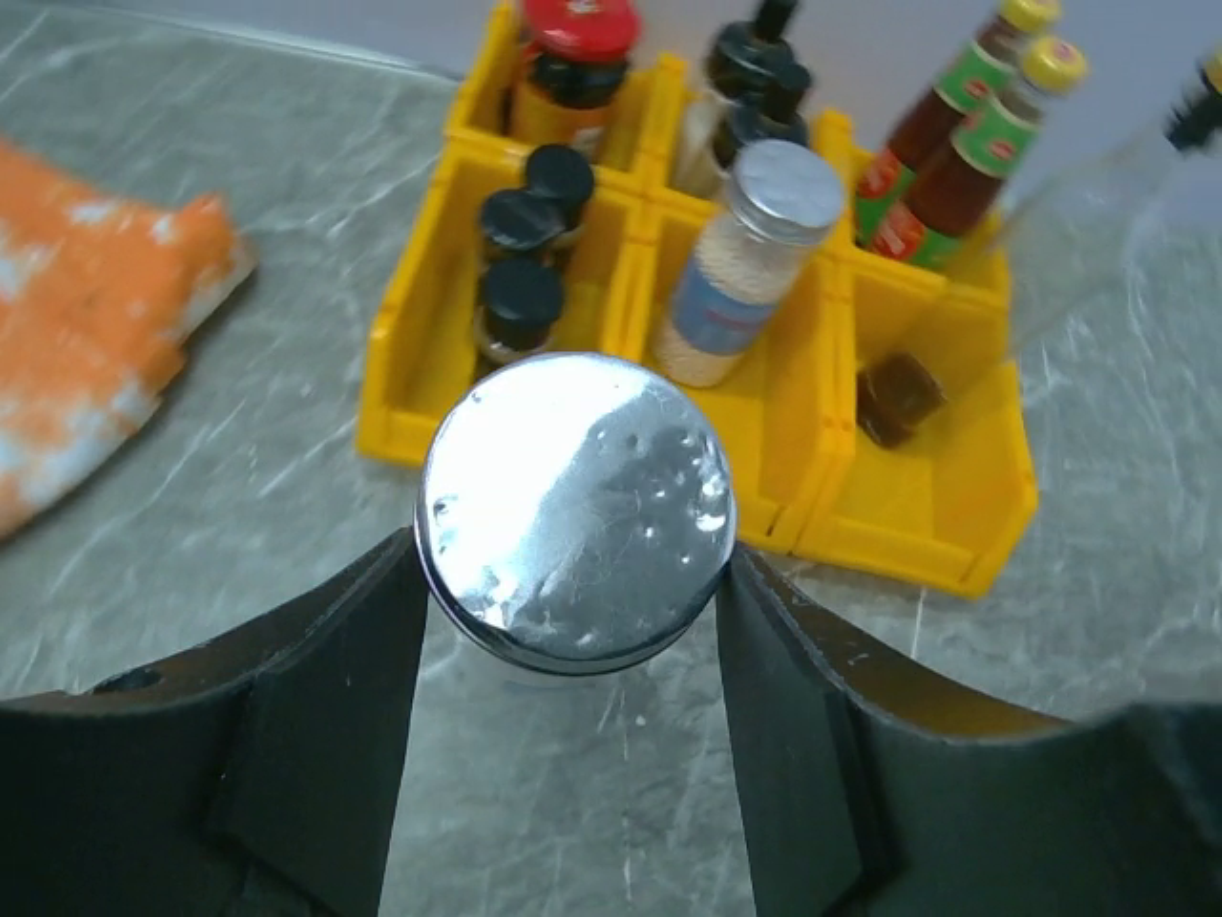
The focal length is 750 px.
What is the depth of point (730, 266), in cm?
38.6
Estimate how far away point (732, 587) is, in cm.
13.0
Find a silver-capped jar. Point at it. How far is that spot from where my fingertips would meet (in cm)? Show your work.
Where the fingertips would meet: at (578, 552), depth: about 14.9 cm
Silver-capped jar: at (575, 501), depth: about 13.0 cm
Forward = object depth - fingertip depth = 13.0 - 14.9 = -1.9 cm
Right of the fingertips: about 0.0 cm
Down from the fingertips: about -1.1 cm
Total distance = sqrt(forward^2 + right^2 + down^2) = sqrt((-1.9)^2 + 0.0^2 + (-1.1)^2) = 2.2 cm
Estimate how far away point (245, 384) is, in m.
0.413
